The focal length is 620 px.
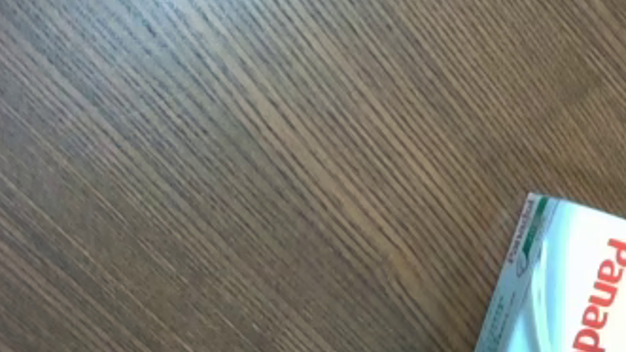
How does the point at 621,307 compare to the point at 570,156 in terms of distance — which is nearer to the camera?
the point at 621,307

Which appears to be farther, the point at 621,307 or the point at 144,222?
the point at 144,222

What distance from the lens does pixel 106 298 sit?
201mm

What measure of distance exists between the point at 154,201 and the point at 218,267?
28 millimetres

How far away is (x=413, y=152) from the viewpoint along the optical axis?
0.198 metres

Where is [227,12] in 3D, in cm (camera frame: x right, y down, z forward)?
(-2.5, -5.0, 19.6)

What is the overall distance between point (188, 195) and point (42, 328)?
59mm

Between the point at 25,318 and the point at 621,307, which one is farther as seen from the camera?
the point at 25,318

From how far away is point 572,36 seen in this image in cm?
19.6

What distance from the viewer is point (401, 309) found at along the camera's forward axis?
0.201 metres

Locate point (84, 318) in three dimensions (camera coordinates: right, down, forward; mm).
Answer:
(-68, 44, 201)

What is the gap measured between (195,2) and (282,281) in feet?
0.294

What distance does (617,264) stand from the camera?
17.7 centimetres

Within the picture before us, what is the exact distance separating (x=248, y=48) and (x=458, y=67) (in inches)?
2.62

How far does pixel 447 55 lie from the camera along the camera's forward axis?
197 millimetres

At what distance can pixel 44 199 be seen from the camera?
199mm

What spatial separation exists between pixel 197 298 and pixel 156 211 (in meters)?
0.030

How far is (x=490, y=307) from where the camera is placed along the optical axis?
0.199m

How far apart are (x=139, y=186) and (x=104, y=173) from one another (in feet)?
0.034

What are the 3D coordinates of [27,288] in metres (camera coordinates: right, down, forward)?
(-0.084, 0.034, 0.200)

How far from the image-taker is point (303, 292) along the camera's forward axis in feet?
0.659
